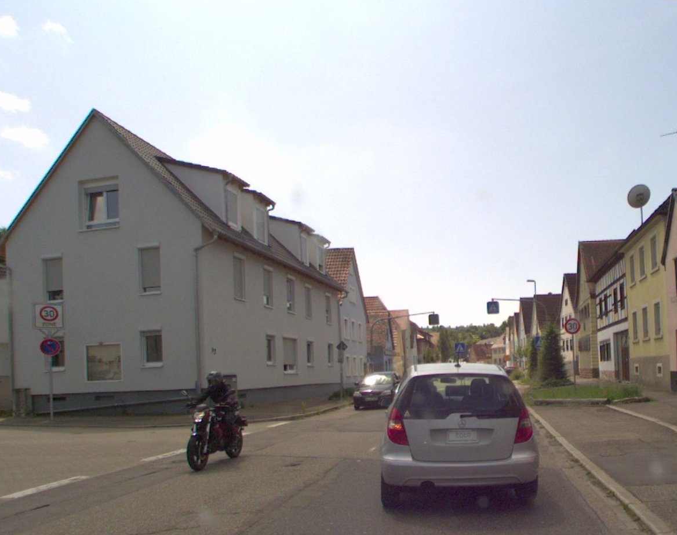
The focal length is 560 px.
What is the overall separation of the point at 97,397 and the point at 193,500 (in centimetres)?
1806

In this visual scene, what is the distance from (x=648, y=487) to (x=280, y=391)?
22.6 meters

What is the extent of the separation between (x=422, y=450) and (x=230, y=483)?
126 inches

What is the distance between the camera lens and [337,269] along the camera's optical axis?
132 feet

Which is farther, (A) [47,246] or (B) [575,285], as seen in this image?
(B) [575,285]

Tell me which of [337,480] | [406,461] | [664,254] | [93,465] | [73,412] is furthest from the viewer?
[73,412]

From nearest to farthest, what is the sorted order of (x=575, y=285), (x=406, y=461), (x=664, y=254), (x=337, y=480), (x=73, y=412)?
1. (x=406, y=461)
2. (x=337, y=480)
3. (x=664, y=254)
4. (x=73, y=412)
5. (x=575, y=285)

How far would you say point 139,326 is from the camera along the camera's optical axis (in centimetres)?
2253

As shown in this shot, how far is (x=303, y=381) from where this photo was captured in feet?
97.5

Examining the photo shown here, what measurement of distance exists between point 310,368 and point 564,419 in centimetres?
1867

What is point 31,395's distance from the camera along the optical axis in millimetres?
24180

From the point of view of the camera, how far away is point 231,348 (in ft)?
75.6

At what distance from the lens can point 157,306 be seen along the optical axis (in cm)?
2236

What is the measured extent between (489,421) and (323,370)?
27.6 meters

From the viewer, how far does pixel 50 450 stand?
12.6 meters

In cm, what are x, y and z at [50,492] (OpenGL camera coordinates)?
(-369, -297, -800)

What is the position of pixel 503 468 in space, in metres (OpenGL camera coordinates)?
(1.70, -2.05, -5.42)

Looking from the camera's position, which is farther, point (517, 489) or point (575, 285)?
point (575, 285)

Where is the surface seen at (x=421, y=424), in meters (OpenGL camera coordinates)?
(0.87, -1.62, -5.71)

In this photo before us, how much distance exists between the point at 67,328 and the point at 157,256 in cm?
472

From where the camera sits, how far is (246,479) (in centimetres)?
792

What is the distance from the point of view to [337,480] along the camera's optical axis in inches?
293

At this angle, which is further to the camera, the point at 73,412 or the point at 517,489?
the point at 73,412
